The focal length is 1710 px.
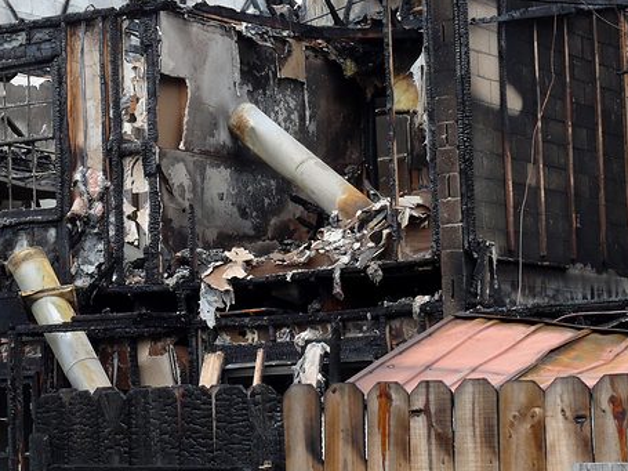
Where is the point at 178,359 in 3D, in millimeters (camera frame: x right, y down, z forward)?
(-1418, 1303, 17920)

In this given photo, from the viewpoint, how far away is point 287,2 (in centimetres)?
2718

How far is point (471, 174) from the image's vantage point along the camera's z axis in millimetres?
16360

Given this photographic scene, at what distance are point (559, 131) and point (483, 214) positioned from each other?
1.83m

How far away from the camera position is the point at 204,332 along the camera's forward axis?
17770 millimetres

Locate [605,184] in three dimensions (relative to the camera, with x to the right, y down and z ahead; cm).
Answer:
(309, -55, 1841)

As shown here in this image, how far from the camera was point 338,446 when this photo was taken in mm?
7155

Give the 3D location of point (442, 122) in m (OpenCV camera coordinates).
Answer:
(1.23, -1.09, 16.51)

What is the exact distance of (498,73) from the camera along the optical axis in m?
17.0

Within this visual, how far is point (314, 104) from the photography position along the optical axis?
21.3 meters

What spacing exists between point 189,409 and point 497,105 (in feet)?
32.8

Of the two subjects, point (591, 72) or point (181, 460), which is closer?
point (181, 460)

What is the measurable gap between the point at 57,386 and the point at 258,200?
3.52 meters

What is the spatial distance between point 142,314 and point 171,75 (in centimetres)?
288

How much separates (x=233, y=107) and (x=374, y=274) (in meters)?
3.95

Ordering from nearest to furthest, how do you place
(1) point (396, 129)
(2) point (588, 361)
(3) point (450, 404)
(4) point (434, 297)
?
(3) point (450, 404)
(2) point (588, 361)
(4) point (434, 297)
(1) point (396, 129)

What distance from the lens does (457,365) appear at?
1131 cm

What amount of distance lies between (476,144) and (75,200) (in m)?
4.80

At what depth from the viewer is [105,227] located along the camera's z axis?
18558 millimetres

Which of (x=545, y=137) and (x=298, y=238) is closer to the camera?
(x=545, y=137)

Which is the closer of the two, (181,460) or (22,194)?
(181,460)

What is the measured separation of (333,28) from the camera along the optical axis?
21022 mm

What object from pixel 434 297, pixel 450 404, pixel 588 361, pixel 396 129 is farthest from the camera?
pixel 396 129
